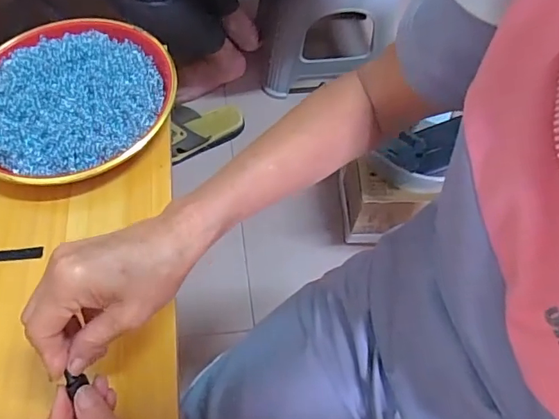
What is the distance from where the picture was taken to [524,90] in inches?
9.40

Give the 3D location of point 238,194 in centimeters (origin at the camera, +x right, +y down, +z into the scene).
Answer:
(-2.9, -1.2, 32.5)

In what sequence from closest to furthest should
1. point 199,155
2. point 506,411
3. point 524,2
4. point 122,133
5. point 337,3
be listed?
point 524,2, point 506,411, point 122,133, point 337,3, point 199,155

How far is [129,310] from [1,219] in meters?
0.21

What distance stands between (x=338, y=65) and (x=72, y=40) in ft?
2.40

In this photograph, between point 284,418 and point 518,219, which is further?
point 284,418

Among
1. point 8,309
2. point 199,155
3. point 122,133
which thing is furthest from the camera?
point 199,155

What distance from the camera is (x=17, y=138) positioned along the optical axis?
42.0 centimetres

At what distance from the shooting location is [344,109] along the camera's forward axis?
371 millimetres

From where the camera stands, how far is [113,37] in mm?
496

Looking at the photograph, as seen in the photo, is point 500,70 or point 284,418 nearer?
point 500,70

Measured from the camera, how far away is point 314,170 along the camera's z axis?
38.0 cm

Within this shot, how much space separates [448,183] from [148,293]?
0.657 ft

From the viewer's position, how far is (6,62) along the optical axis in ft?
1.50

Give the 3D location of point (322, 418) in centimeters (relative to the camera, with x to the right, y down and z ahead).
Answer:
(3.6, 19.3, 48.2)

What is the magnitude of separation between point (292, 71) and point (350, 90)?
75.7 cm

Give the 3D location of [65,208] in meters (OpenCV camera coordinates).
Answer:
(-0.202, -0.001, 0.425)

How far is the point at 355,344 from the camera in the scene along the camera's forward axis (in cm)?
47.3

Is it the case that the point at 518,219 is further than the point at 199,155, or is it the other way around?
the point at 199,155

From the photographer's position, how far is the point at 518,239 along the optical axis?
0.27 metres

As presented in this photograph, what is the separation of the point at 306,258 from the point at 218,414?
48.9 centimetres

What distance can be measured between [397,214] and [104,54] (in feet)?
1.86

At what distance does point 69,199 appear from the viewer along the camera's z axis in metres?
0.42
